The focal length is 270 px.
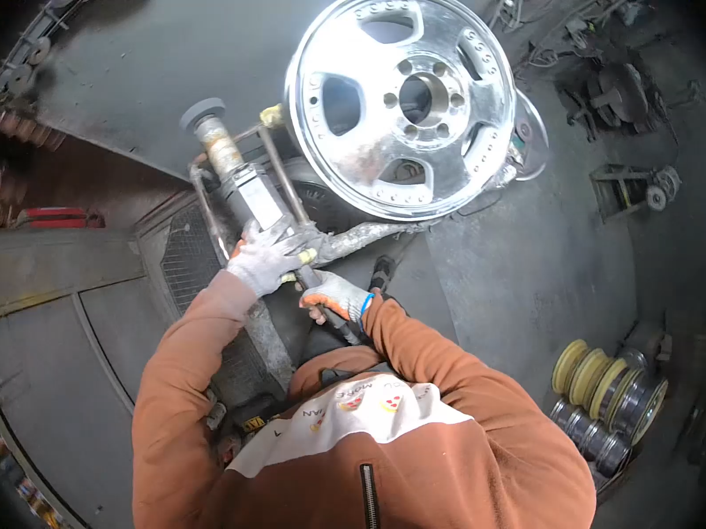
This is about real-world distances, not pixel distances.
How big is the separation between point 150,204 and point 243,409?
3.804ft

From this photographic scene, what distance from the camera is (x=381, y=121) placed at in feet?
1.288

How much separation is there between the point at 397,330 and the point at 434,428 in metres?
0.199

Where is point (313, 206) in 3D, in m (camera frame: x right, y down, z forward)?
(-0.129, -0.192, 0.872)

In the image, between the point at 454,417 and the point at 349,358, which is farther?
the point at 349,358

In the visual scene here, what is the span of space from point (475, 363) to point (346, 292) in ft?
0.805

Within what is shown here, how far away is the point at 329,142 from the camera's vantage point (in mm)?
396

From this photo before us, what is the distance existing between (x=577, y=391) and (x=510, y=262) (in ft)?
3.117

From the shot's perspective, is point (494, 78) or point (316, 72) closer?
point (316, 72)

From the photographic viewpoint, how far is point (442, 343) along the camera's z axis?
35.8cm

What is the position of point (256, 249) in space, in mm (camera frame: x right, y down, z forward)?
(-151, -23, 404)

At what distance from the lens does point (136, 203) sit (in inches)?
41.37

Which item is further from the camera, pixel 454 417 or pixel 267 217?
pixel 267 217

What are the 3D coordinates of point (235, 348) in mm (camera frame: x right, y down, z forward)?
(-584, 411, 1204)

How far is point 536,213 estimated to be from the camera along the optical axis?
1.241 metres

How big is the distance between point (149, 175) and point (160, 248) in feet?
1.314

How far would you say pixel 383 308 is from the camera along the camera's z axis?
0.432 m

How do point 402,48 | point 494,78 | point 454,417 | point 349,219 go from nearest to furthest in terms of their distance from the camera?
point 454,417 → point 402,48 → point 494,78 → point 349,219

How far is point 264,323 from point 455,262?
95.5 centimetres

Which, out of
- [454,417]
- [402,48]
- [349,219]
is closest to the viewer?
[454,417]

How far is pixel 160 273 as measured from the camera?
112.2 cm

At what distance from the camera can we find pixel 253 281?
1.327 feet

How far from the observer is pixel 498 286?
128.5 cm
